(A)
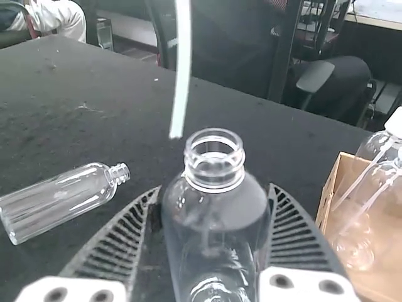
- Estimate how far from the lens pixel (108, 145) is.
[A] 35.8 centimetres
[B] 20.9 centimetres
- A
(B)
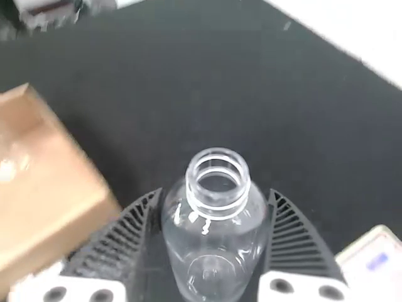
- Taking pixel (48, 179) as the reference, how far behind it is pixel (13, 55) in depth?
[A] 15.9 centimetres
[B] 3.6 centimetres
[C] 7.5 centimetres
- C
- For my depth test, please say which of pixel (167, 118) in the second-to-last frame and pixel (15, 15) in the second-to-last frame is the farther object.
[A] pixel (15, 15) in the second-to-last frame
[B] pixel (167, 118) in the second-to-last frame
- A
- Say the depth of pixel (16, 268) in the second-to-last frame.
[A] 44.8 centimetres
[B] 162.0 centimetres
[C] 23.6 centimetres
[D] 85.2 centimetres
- C
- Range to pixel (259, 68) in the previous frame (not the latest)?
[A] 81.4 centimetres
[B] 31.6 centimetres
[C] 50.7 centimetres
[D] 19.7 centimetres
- A
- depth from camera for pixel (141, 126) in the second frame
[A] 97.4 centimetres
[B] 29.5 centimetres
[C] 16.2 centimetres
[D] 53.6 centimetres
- B
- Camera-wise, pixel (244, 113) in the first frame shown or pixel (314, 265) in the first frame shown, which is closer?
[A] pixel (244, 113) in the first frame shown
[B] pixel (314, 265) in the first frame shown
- B
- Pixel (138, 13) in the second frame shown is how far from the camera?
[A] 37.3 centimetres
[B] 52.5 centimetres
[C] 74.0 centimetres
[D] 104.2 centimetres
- A
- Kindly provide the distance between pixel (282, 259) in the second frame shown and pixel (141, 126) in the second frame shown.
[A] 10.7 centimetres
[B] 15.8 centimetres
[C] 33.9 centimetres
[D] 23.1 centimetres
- D
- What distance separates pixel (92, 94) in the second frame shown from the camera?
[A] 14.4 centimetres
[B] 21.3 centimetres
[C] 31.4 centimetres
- C
